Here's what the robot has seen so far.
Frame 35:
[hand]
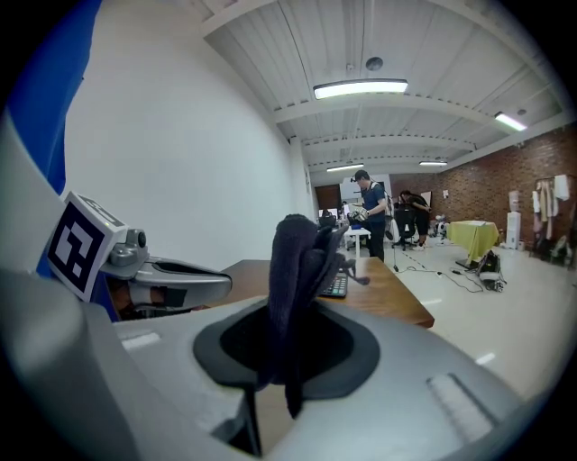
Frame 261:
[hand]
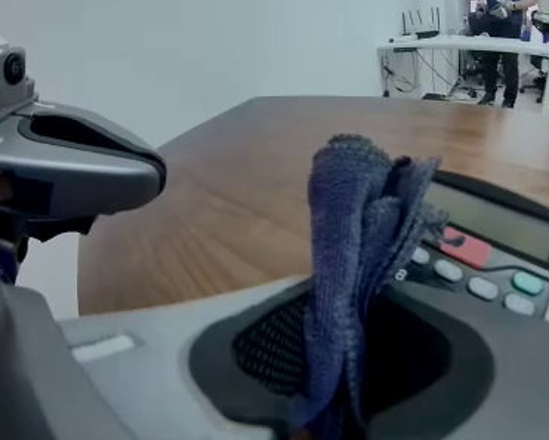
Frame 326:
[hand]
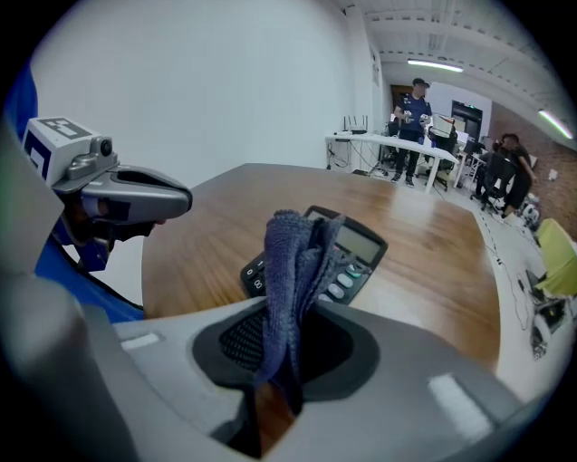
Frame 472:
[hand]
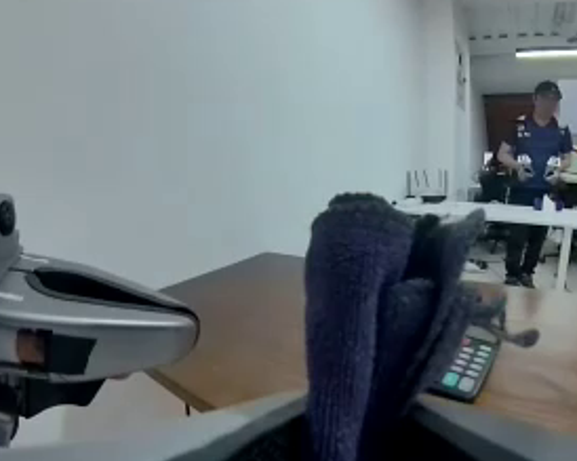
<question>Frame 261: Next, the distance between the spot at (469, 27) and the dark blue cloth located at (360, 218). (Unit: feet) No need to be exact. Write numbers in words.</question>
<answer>Eleven feet.</answer>
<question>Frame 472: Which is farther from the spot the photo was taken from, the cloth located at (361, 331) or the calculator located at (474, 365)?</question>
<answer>The calculator.</answer>
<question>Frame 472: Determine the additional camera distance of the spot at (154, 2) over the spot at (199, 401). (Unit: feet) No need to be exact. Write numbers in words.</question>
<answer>One foot.</answer>
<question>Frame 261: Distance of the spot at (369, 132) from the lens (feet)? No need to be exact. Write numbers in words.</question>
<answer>One foot.</answer>
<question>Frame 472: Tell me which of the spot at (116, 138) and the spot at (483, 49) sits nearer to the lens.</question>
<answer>The spot at (116, 138).</answer>
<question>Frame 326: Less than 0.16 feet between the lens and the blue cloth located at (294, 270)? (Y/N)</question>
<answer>N.</answer>
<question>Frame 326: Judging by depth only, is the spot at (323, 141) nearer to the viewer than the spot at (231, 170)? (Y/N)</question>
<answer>N.</answer>
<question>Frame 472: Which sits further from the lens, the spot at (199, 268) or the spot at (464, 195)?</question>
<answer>The spot at (464, 195).</answer>
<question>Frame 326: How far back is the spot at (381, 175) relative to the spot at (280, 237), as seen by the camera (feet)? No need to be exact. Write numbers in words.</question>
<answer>Seven feet.</answer>
